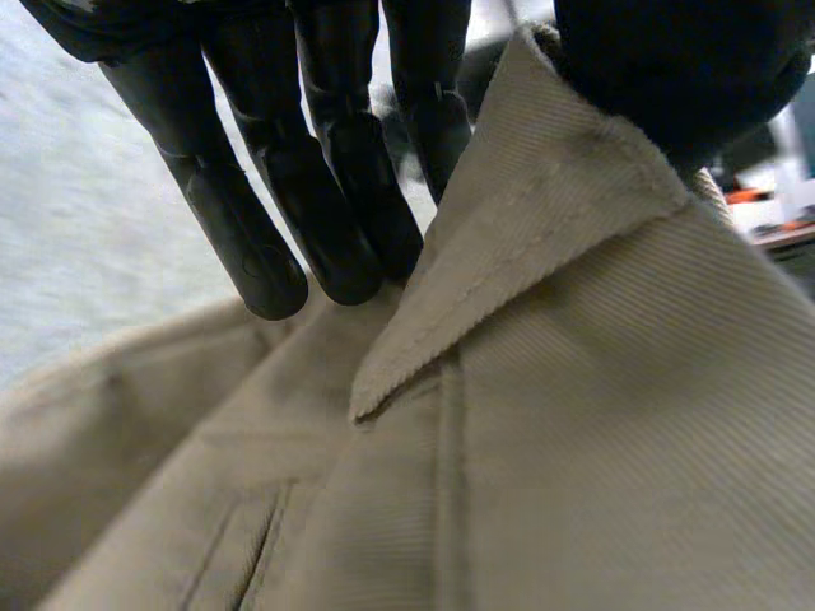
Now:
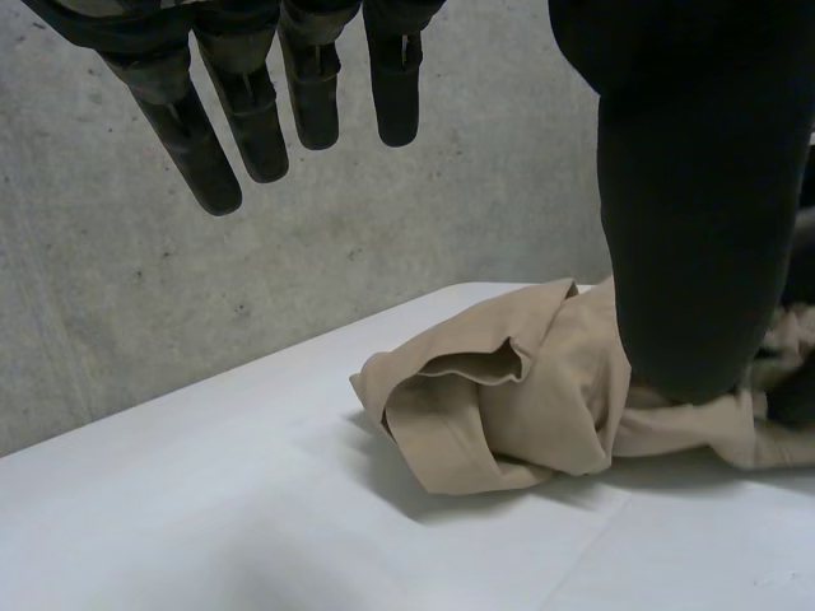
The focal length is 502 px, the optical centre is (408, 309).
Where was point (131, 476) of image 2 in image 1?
out of view
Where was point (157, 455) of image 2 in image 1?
out of view
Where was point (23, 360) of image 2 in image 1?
out of view
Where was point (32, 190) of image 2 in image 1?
out of view
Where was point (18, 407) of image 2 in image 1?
out of view
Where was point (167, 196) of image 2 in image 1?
out of view
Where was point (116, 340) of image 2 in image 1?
out of view
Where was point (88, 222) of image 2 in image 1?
out of view
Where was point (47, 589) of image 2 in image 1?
out of view
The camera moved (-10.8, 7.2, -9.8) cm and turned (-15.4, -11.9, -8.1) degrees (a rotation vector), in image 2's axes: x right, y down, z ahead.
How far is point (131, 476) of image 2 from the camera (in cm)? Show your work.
In image 1: out of view, so can't triangulate
Depth ≈ 44.2 cm
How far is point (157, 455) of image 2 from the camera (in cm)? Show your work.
In image 1: out of view, so can't triangulate
Depth ≈ 47.5 cm
